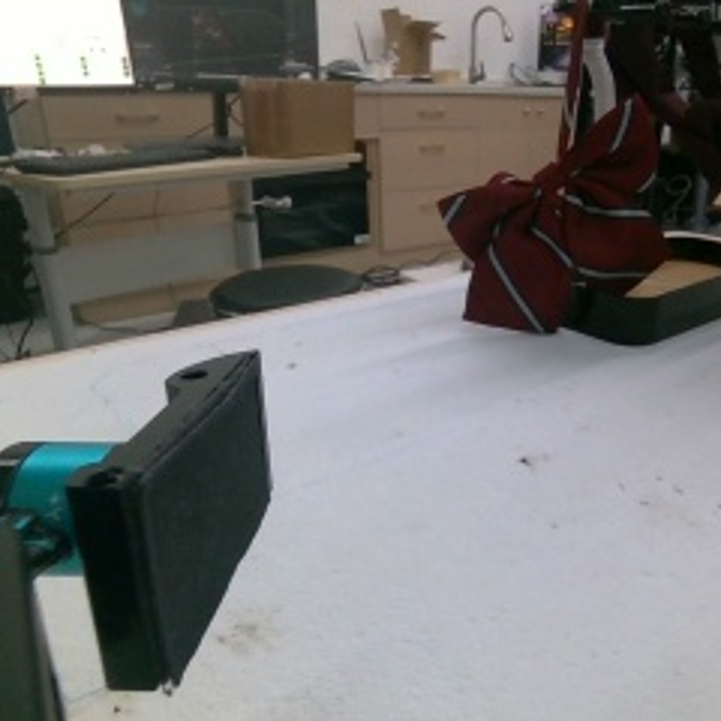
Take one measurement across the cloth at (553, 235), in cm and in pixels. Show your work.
Real size ≈ 12.4 cm
Edge pixels: (468, 281), (651, 184)
Apparent size = √((651 − 468)² + (281 − 184)²) = 207 px
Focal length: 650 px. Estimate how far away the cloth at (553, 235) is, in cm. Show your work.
Distance = focal length × real size / apparent size = 650 × 12.4 / 207 = 38.9 cm
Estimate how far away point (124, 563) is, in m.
0.067
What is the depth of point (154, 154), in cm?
149.1
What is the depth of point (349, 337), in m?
0.399
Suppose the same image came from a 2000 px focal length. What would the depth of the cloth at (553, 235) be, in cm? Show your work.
Distance = focal length × real size / apparent size = 2000 × 12.4 / 207 = 119.8 cm
